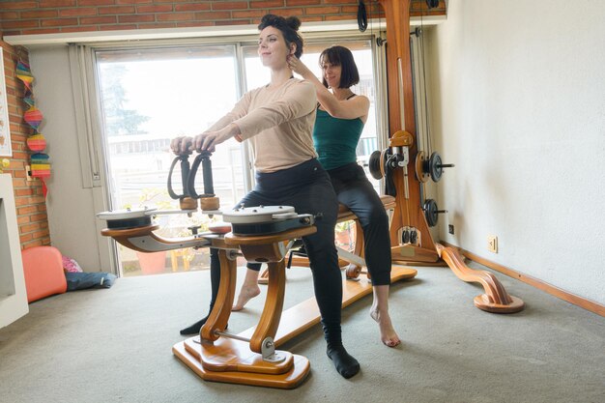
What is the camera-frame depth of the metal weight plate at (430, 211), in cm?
335.0
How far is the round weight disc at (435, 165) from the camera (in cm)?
309.4
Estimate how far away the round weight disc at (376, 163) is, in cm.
329.5
